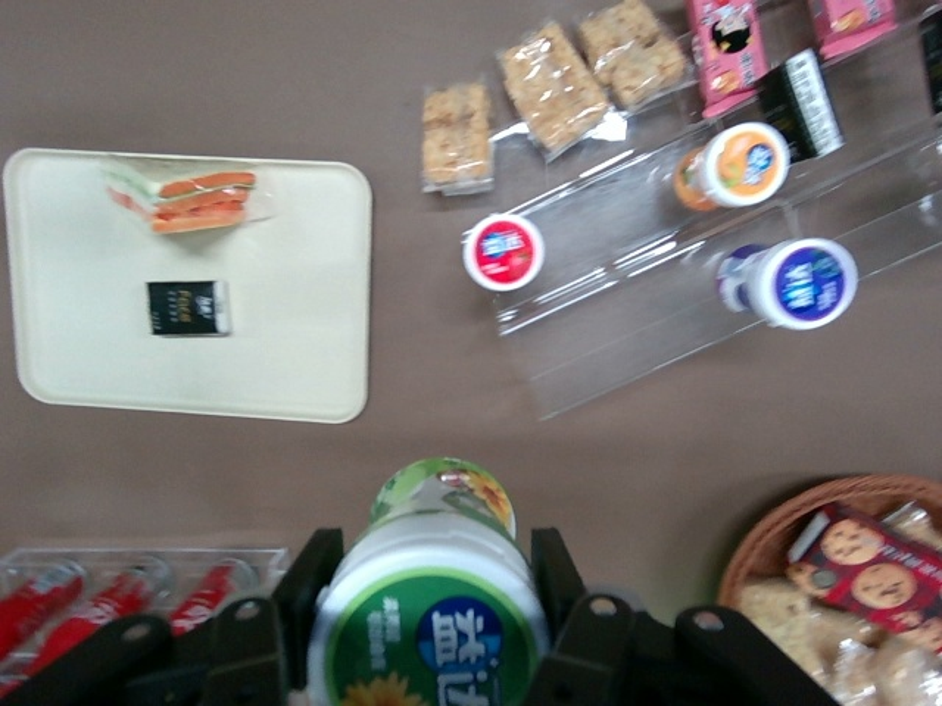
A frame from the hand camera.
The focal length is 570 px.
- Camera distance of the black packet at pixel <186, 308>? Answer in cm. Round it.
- 57 centimetres
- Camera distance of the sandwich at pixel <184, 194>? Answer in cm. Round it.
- 50 centimetres
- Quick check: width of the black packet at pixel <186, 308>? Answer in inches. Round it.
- 3 inches
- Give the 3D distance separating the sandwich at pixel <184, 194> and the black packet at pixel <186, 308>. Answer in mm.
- 122 millimetres
